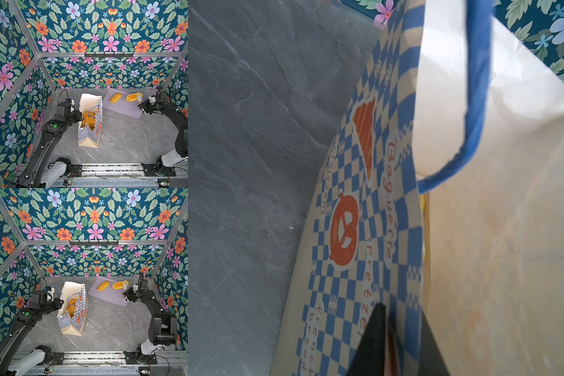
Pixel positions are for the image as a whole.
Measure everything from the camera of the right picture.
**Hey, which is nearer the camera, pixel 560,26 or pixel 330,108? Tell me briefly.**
Pixel 330,108, by the look of it.

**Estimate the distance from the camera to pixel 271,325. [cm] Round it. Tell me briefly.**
Depth: 28 centimeters.

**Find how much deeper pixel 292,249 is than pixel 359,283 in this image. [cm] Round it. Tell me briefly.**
Estimated 19 centimeters.

